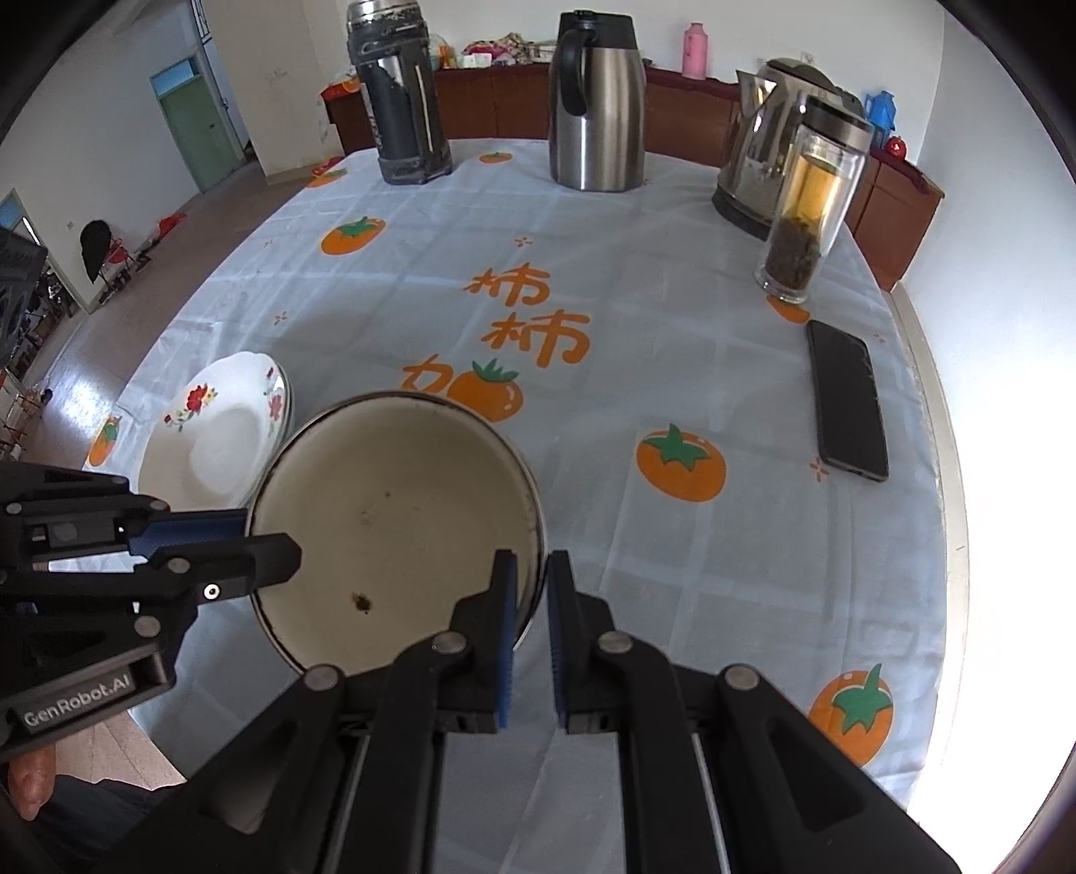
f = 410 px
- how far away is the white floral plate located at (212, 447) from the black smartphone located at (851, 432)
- 53.7 centimeters
